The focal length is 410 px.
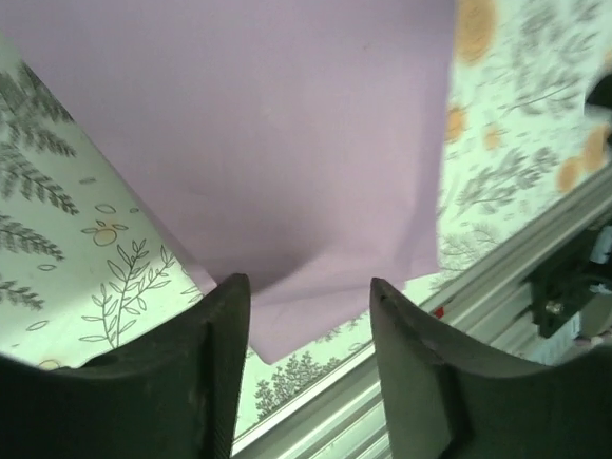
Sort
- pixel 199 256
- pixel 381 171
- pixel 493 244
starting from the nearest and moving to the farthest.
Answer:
pixel 199 256, pixel 381 171, pixel 493 244

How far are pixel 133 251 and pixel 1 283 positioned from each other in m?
0.045

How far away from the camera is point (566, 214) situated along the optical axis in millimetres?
334

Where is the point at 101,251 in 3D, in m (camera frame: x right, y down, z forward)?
(-0.079, 0.009, 0.158)

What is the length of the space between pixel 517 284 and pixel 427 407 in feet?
0.944

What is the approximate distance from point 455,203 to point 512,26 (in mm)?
110

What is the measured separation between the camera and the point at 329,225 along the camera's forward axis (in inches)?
8.29

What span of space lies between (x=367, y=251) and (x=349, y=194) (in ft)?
0.116

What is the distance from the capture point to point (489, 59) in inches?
9.58

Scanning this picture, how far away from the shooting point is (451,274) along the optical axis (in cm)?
27.4

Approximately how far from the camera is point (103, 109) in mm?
147

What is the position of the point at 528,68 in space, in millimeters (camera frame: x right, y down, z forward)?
(142, -104, 263)

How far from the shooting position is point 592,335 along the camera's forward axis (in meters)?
0.410

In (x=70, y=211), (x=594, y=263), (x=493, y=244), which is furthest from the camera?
(x=594, y=263)

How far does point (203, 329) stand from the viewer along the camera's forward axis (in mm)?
93

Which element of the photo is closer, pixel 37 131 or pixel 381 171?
pixel 37 131

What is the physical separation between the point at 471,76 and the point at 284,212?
140 mm

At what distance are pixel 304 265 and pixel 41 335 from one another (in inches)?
4.53

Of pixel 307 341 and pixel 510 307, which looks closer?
pixel 307 341

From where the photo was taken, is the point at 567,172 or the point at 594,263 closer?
the point at 567,172

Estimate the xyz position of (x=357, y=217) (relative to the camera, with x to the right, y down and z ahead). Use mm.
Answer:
(27, -6, 219)

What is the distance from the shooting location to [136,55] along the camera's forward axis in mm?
148

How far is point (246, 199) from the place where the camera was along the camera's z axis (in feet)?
0.605
